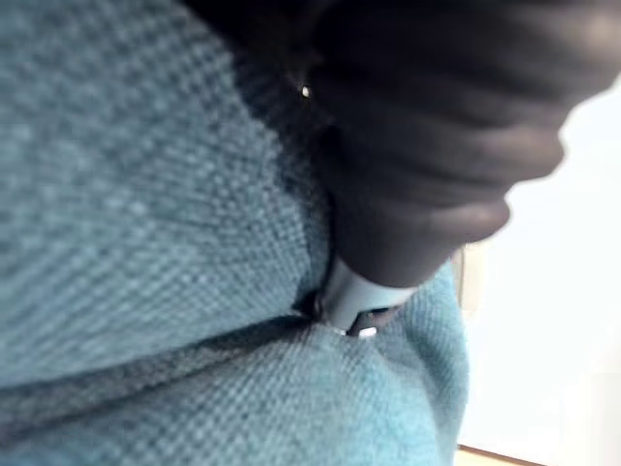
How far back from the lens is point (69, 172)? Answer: 3.5cm
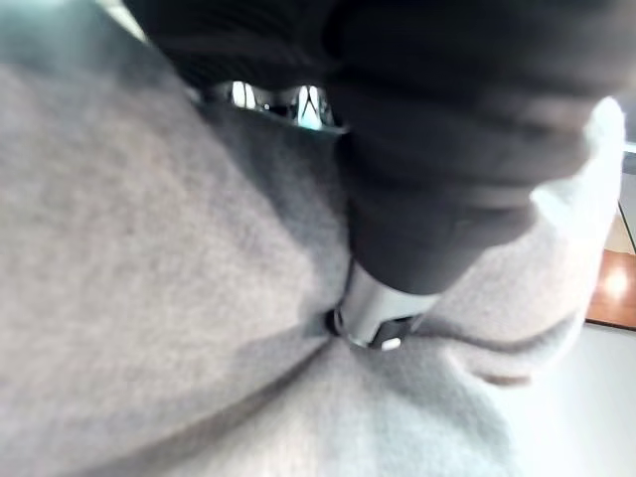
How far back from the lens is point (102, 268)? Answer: 6.4cm
